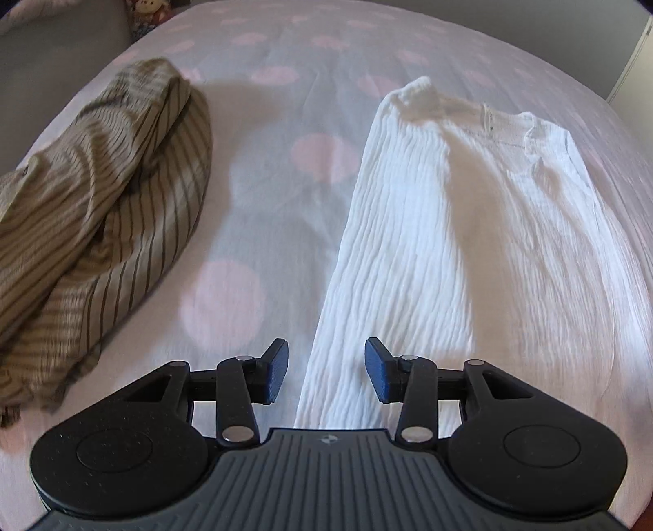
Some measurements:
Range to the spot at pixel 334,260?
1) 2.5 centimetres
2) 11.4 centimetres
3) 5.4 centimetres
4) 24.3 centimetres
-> 4) 24.3 centimetres
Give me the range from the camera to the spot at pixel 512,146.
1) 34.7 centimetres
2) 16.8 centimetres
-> 1) 34.7 centimetres
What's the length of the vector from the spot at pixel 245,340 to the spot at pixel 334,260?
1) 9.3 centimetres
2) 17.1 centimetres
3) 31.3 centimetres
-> 1) 9.3 centimetres
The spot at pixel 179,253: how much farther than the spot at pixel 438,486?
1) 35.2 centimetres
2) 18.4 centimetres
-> 2) 18.4 centimetres
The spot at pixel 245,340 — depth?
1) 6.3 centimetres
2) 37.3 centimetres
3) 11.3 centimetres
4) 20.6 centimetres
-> 4) 20.6 centimetres
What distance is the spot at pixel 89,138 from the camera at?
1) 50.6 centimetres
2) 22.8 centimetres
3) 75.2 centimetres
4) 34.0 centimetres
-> 2) 22.8 centimetres
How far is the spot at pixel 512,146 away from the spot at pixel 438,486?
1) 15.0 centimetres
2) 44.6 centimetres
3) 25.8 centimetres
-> 2) 44.6 centimetres
